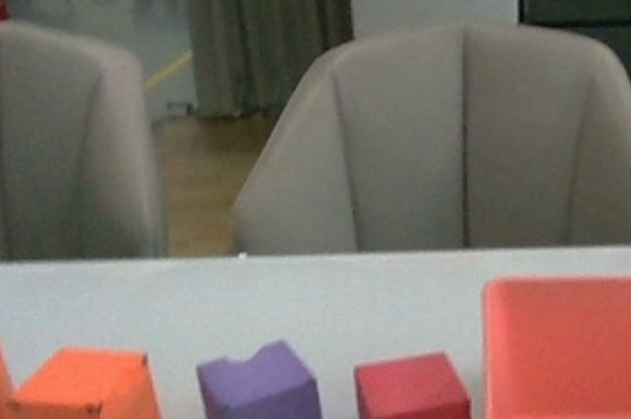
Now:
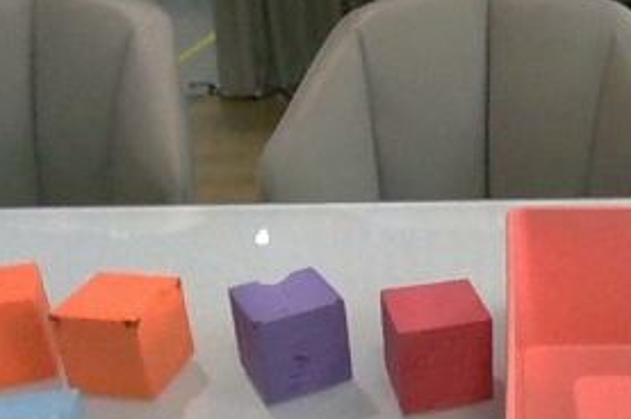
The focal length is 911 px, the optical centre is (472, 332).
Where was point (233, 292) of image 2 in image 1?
[201, 370]
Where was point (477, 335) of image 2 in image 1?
[454, 415]
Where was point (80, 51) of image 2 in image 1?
[47, 96]
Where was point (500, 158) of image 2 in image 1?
[478, 203]
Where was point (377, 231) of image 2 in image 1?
[352, 287]
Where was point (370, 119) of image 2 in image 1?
[345, 163]
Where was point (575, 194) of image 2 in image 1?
[555, 237]
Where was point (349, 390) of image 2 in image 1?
out of view
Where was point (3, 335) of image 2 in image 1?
out of view
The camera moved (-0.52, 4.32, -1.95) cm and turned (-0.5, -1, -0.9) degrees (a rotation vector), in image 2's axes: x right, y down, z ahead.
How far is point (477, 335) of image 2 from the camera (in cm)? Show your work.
Match in image 1: (454, 415)
Lens distortion: small
Without the rotation = (454, 415) rotated by (0.5, 1, 0.9) degrees = (469, 407)
Disparity in y = 407 − 335 = 72 px
Pixels from centre = 407 − 332 = 75 px
Depth = (focal length × move down − pixels from centre × move ahead) ÷ disparity = (911 × 4.32 − 75 × (-1.95)) ÷ 72 = (3935.52 − (-146.25)) ÷ 72 = 4081.77 ÷ 72 = 56.7 cm
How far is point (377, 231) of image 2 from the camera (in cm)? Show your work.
Match in image 1: (352, 287)
Lens distortion: small
Without the rotation = (352, 287) rotated by (0.5, 1, 0.9) degrees = (369, 277)
Disparity in y = 277 − 231 = 46 px
Pixels from centre = 277 − 332 = -55 px
Depth = (focal length × move down − pixels from centre × move ahead) ÷ disparity = (911 × 4.32 − (-55) × (-1.95)) ÷ 46 = (3935.52 − 107.25) ÷ 46 = 3828.27 ÷ 46 = 83.2 cm
